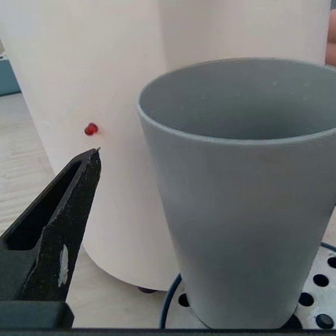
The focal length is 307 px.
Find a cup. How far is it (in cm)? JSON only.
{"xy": [254, 186], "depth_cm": 7.6}
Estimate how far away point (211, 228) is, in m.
0.091
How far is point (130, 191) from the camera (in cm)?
17.2
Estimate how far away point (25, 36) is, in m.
0.146
